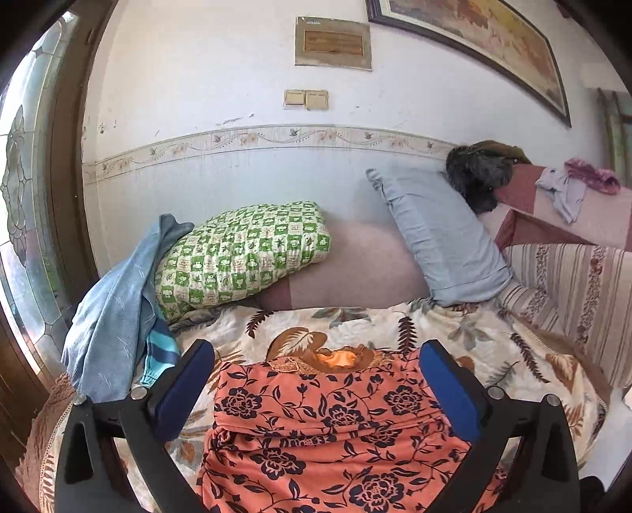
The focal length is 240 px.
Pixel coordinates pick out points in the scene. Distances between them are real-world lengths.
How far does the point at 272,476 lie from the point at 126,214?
113.8 centimetres

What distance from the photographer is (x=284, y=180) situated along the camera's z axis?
89.2 centimetres

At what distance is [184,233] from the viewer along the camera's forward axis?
0.67 metres

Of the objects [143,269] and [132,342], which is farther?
[143,269]

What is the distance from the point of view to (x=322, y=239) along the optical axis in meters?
0.65

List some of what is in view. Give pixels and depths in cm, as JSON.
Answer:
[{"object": "grey-blue pillow", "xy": [442, 237], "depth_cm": 68.0}, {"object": "leaf-print blanket", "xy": [356, 324], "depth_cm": 63.2}, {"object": "green checked pillow", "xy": [241, 257], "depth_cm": 60.2}]

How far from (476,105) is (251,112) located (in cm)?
111.5

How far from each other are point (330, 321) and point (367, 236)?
0.32 meters

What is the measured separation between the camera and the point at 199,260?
0.58 metres

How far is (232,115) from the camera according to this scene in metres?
0.77

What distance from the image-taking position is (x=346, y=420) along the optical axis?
1.141 feet

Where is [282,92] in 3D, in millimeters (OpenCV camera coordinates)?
(-129, -703, 756)

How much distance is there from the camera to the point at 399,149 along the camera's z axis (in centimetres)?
89.0

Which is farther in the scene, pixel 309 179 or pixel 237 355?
pixel 309 179

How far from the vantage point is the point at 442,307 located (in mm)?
656

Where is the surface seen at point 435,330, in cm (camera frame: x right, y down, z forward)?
(32.7, 16.0, 59.0)

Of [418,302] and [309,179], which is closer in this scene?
[418,302]

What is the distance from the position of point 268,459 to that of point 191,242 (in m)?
0.58
